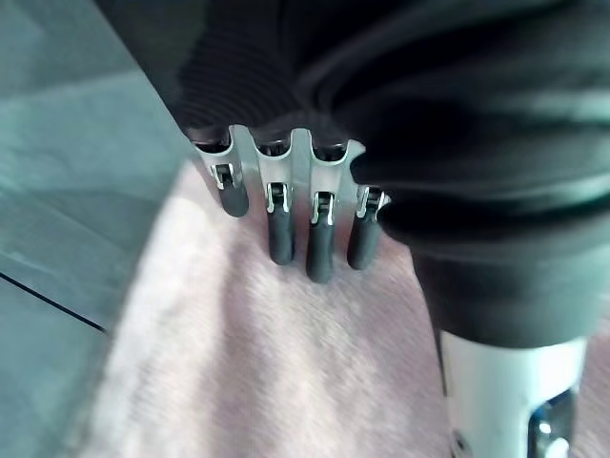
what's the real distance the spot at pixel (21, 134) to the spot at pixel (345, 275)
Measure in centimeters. 23.5
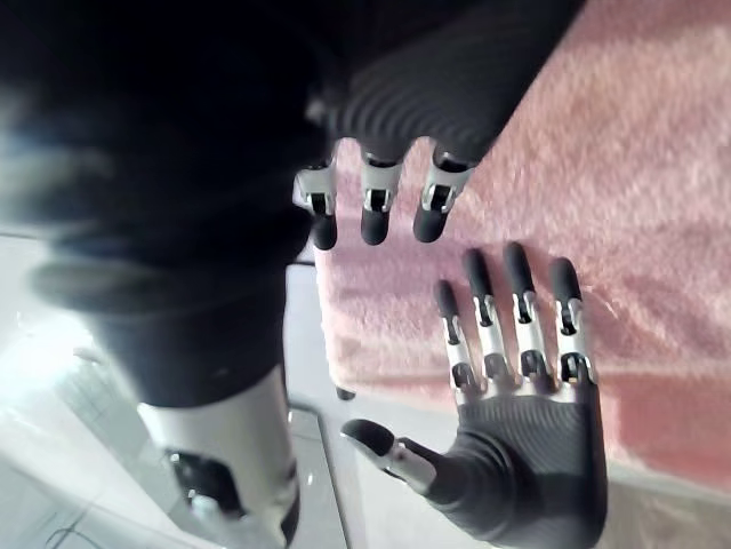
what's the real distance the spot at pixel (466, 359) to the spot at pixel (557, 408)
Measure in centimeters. 5.8
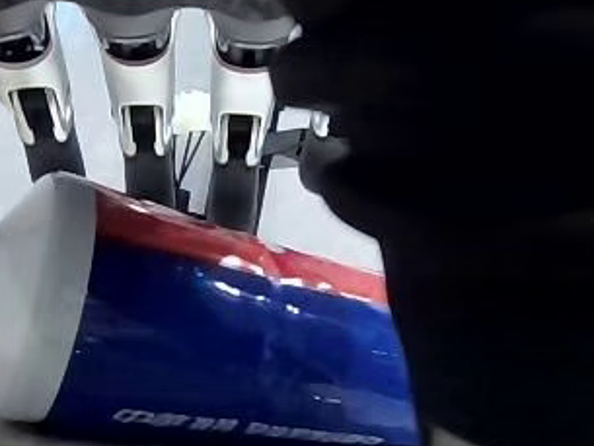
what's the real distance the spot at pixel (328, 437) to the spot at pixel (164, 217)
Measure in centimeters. 5.4
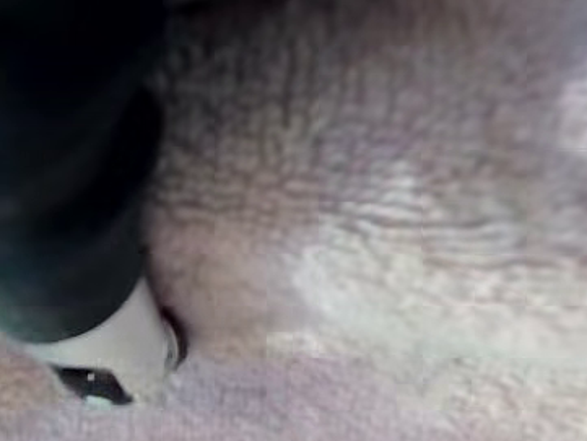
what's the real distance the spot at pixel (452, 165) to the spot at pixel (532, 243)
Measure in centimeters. 2.0
